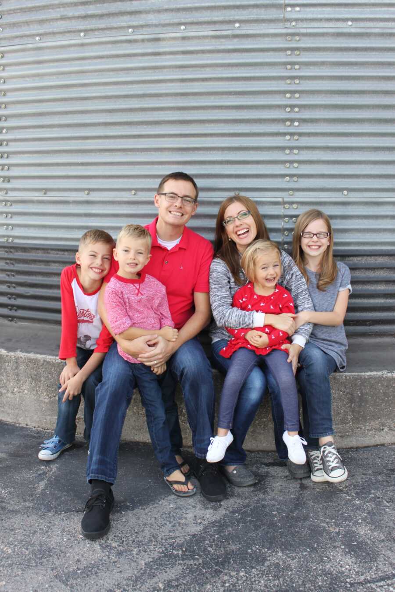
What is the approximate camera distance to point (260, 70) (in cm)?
374

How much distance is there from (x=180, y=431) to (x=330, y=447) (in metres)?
0.97

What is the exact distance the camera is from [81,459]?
3410 mm

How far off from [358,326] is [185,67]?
2.37 meters

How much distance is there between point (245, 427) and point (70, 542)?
1160 millimetres

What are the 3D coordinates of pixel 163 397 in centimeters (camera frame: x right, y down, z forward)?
(-22, 66, 332)

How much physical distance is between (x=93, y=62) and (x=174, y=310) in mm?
2081

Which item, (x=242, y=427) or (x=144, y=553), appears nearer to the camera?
(x=144, y=553)

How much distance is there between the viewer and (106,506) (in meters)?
2.71

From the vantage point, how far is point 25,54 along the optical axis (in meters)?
4.12

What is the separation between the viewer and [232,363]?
124 inches

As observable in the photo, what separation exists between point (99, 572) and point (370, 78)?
3.60 metres

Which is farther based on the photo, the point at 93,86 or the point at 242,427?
the point at 93,86

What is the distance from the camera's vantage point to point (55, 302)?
4.33 m

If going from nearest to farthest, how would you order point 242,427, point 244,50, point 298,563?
point 298,563
point 242,427
point 244,50

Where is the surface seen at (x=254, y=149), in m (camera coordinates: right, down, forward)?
(0.43, -1.10, 3.82)

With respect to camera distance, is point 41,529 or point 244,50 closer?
point 41,529

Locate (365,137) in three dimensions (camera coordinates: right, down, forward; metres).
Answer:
(1.25, -1.18, 3.79)

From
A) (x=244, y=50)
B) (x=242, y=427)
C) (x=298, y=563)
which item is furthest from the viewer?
(x=244, y=50)

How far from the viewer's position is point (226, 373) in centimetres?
335

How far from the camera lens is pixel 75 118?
13.3 feet

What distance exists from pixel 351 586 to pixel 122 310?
183 centimetres

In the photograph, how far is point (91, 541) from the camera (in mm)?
2568
